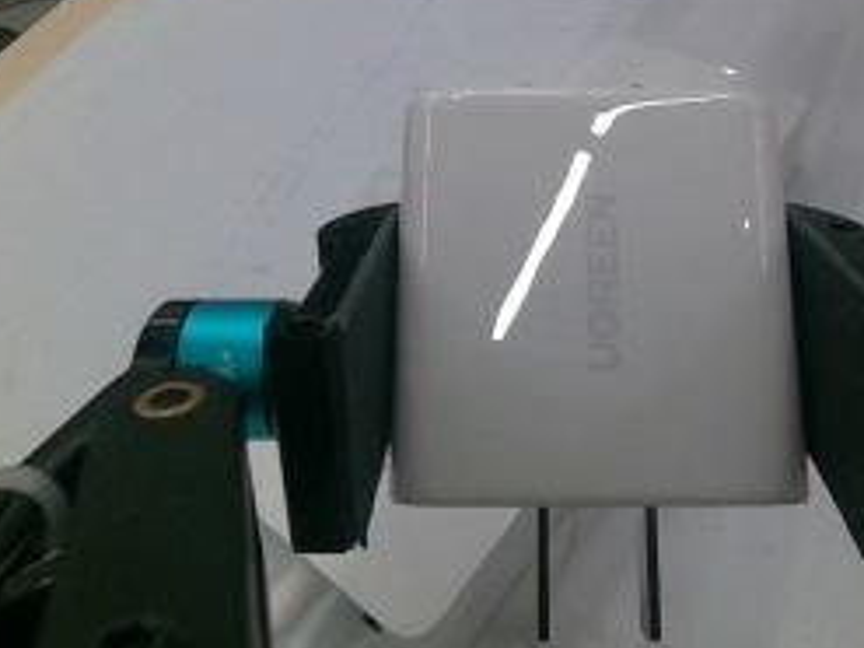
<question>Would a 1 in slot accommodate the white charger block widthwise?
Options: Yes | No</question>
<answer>No</answer>
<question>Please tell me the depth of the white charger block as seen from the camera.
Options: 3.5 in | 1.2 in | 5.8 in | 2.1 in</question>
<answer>3.5 in</answer>
